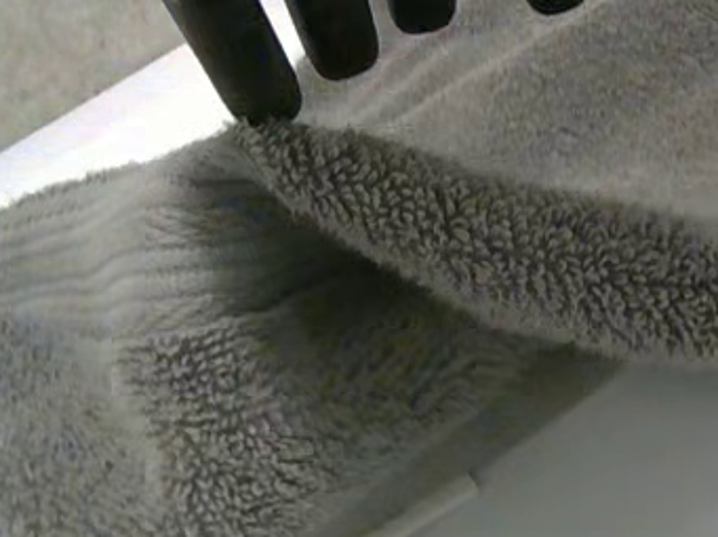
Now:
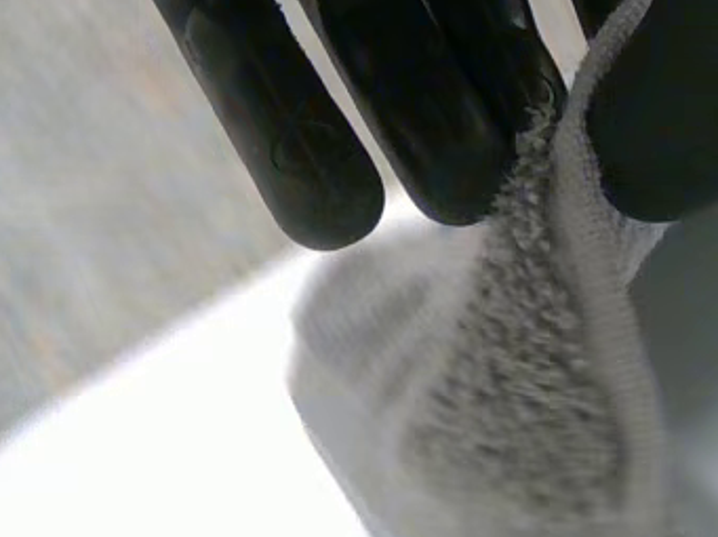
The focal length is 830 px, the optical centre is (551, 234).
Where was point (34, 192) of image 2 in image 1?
out of view
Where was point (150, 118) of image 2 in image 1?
out of view
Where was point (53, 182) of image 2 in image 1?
out of view
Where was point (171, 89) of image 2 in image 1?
out of view
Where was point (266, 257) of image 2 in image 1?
[0, 140]
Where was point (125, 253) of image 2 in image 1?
out of view
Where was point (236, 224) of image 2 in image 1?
out of view
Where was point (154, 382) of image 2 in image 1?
out of view
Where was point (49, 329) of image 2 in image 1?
out of view
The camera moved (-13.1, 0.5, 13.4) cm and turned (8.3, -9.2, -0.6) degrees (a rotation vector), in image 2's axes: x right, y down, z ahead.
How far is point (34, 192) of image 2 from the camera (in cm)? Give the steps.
Same point in image 1: out of view, so can't triangulate
Estimated depth ≈ 56.4 cm
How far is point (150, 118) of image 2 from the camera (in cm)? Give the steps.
Same point in image 1: out of view, so can't triangulate
Estimated depth ≈ 58.0 cm
